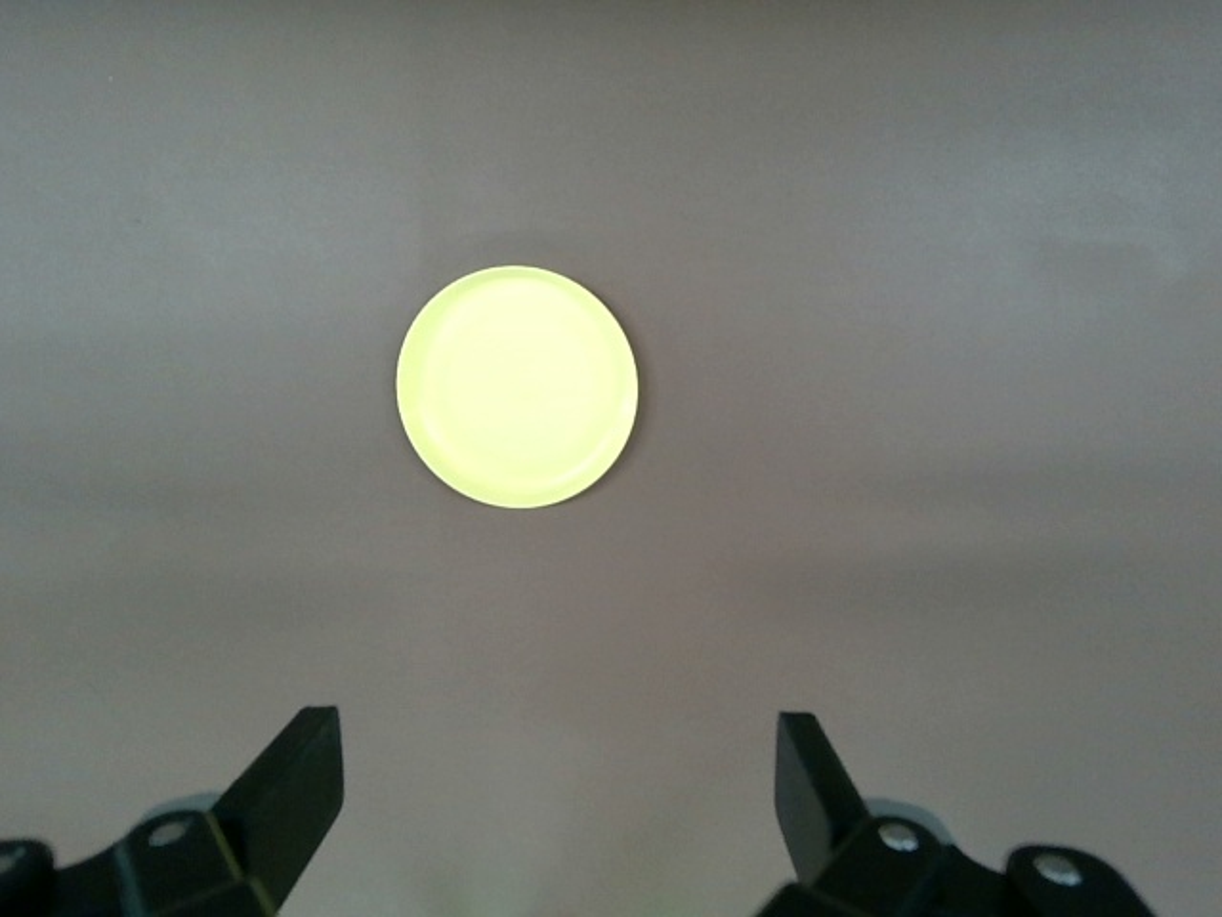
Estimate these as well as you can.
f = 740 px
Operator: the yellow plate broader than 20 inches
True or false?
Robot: false
